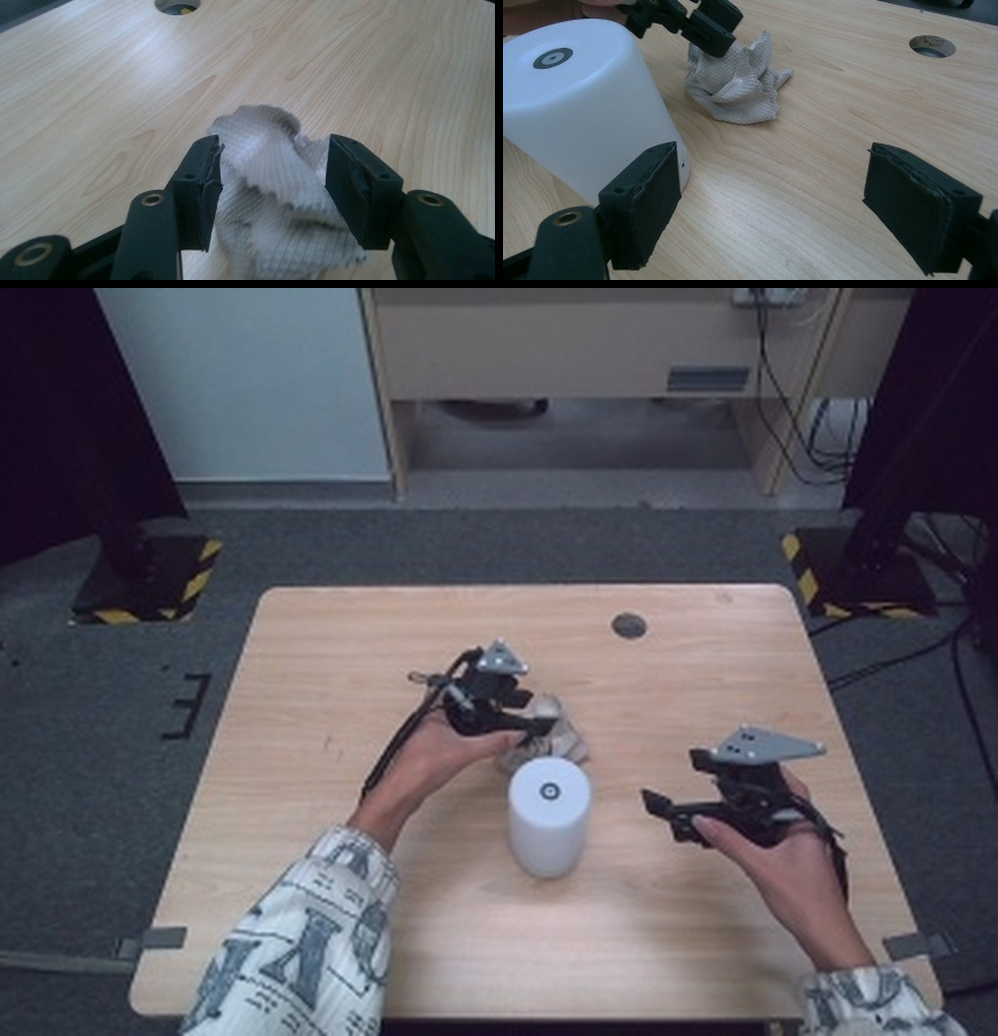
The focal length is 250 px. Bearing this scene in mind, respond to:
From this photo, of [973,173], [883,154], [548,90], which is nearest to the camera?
[883,154]

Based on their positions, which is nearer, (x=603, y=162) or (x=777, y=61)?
(x=603, y=162)

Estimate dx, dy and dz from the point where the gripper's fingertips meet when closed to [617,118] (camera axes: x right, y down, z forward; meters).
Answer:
(-0.076, -0.017, 0.016)

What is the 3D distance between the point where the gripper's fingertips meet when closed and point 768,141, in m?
0.12

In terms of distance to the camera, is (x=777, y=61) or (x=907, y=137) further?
(x=777, y=61)

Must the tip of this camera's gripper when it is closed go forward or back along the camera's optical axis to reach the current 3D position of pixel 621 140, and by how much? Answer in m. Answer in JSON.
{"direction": "forward", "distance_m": 0.024}

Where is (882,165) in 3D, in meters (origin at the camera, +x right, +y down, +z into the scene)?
(0.041, 0.008, 0.078)

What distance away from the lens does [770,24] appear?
1.215 ft

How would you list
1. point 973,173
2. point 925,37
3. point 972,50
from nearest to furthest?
point 973,173 < point 972,50 < point 925,37

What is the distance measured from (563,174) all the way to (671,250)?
0.09 meters

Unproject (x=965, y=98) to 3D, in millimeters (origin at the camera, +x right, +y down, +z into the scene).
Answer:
(211, -40, 246)

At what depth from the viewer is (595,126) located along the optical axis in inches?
4.81

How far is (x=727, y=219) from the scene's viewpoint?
0.19 m

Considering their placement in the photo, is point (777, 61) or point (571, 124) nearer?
point (571, 124)

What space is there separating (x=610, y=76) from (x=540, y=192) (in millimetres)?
177

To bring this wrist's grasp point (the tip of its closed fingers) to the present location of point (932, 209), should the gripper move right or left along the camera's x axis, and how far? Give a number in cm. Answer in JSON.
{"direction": "right", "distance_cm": 3.6}

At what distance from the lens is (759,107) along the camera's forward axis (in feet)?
0.80

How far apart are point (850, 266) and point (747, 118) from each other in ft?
0.49

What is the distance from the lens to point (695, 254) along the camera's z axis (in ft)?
0.58

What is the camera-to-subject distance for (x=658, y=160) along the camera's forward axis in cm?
8.1

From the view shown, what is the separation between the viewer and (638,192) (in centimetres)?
6.7

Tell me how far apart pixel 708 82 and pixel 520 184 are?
195mm

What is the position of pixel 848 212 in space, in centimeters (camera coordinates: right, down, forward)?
(7.3, 5.4, 18.7)

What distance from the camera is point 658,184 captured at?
77 millimetres

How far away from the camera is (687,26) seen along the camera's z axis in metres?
0.20

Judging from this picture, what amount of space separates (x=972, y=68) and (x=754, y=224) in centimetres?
29.0

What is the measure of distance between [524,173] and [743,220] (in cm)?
21.5
